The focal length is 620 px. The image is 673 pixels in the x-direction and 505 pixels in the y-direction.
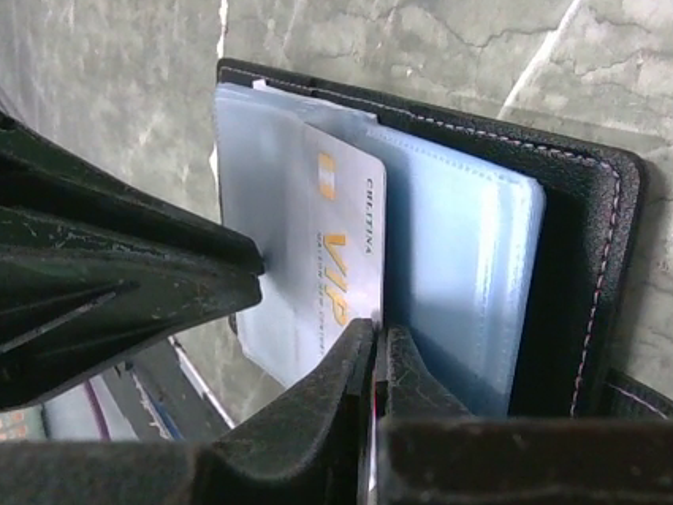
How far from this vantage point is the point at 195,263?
0.596 feet

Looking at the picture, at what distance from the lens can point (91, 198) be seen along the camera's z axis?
7.02 inches

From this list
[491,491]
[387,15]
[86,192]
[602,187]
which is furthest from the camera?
[86,192]

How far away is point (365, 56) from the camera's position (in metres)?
0.157

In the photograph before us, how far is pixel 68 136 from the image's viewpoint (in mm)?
437

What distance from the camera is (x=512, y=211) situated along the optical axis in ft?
0.371

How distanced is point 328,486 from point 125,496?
0.088 ft

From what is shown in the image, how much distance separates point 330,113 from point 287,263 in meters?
0.051

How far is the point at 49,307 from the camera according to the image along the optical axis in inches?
7.03

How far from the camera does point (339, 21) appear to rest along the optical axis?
0.535 ft

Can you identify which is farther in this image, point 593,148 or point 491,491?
point 593,148

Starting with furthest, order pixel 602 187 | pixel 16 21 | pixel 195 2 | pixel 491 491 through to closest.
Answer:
pixel 16 21 > pixel 195 2 > pixel 602 187 > pixel 491 491

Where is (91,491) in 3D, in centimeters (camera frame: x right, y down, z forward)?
(-1.3, 1.2, 3.3)

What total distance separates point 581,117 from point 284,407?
0.072 m

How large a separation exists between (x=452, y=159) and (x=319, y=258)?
5.9cm

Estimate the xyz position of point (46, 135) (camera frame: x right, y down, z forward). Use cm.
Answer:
(-21.7, -8.8, 49.3)

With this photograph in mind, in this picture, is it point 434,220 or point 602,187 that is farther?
point 434,220

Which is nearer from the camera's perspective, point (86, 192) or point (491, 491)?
point (491, 491)

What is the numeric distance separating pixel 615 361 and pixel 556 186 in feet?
0.116

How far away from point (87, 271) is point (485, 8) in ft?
0.389

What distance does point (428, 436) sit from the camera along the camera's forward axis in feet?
0.110

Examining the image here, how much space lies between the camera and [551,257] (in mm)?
113

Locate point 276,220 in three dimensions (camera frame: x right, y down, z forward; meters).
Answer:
(-0.018, -0.010, 0.192)
